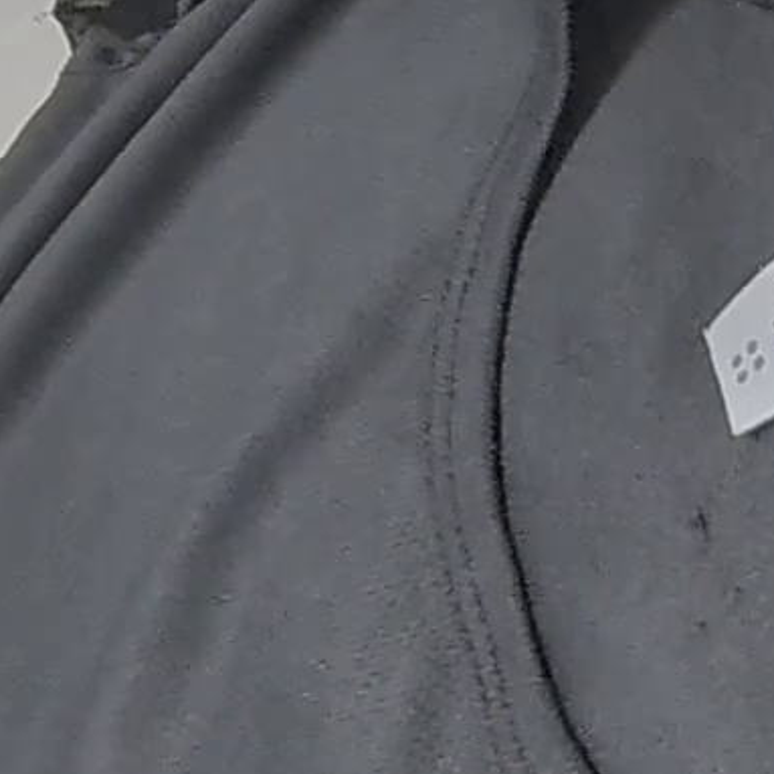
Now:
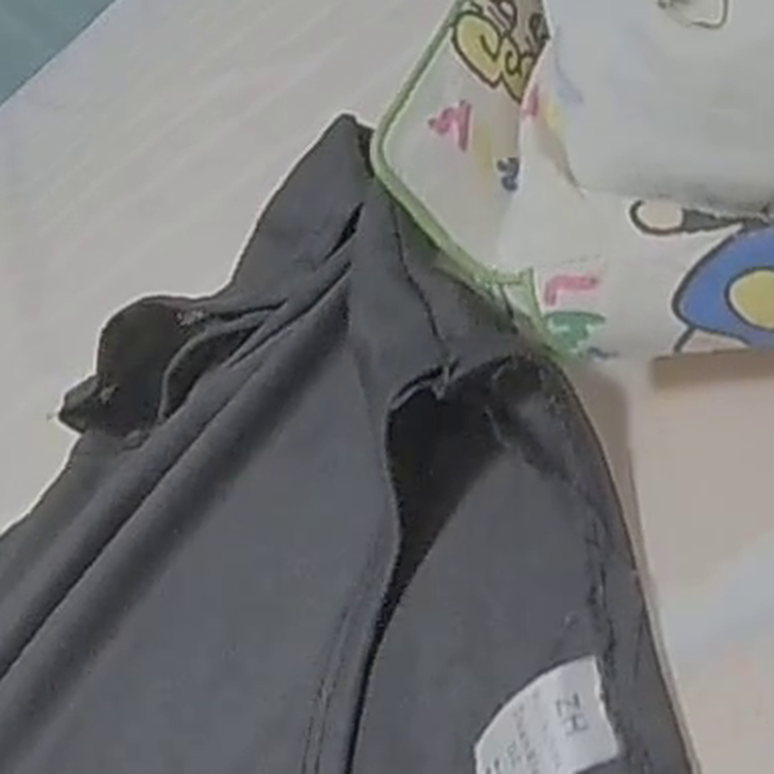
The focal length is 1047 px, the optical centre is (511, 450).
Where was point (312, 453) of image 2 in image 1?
[413, 12]
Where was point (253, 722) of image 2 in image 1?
[347, 332]
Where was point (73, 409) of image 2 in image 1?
[69, 11]
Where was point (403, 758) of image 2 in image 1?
[586, 358]
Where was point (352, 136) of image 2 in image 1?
out of view
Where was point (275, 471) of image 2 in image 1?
[350, 46]
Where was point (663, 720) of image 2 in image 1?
out of view
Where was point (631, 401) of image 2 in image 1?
out of view
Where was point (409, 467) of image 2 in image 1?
out of view
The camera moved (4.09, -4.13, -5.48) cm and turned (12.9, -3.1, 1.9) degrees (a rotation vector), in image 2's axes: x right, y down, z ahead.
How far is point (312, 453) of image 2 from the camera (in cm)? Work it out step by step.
Match in image 1: (413, 12)
Lens distortion: too large to triangulate
Depth ≈ 28.0 cm
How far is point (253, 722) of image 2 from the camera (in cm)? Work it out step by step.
Match in image 1: (347, 332)
Lens distortion: too large to triangulate
Depth ≈ 23.1 cm
